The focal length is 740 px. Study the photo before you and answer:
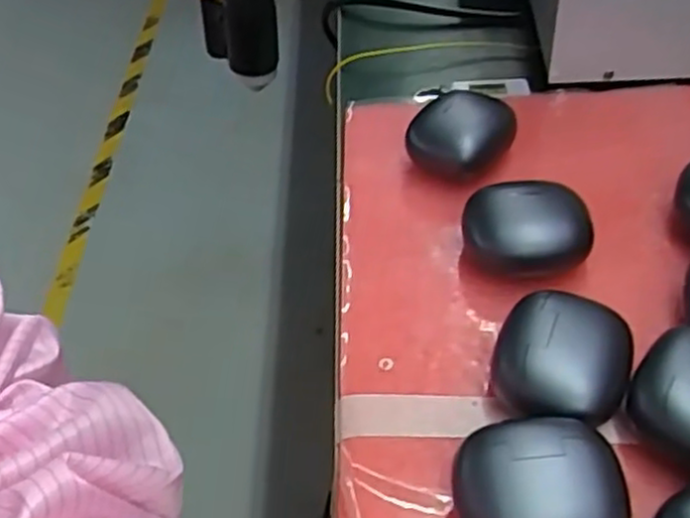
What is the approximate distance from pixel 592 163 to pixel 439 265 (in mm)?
111

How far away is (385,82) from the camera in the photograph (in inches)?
19.68

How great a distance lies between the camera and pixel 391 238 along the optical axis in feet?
1.213

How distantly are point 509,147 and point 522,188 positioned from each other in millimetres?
55

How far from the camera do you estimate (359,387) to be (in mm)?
310

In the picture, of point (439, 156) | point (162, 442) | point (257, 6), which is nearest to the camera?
point (162, 442)

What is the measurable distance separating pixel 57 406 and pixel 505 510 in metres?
0.158

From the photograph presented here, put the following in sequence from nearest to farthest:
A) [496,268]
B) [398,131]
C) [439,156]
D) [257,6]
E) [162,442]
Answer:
[162,442], [496,268], [439,156], [398,131], [257,6]

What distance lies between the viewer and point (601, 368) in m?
0.281

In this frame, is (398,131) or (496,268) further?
(398,131)

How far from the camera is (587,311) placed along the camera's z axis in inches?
11.54

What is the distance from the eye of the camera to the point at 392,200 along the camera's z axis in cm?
38.9

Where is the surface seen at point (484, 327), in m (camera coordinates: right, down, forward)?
(0.062, 0.030, 0.326)

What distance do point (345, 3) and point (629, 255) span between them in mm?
303

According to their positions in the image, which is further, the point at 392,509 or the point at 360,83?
the point at 360,83

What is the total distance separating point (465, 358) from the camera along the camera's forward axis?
0.317 meters

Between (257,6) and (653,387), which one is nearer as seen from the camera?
(653,387)

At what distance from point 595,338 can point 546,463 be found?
0.062 meters

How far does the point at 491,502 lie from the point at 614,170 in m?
0.215

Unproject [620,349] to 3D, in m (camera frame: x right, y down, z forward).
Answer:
(0.107, 0.035, 0.287)

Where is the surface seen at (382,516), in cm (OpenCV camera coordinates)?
(1.4, 9.4, 27.0)

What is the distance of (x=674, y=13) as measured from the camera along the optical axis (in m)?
0.409

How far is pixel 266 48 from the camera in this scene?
51.3 cm
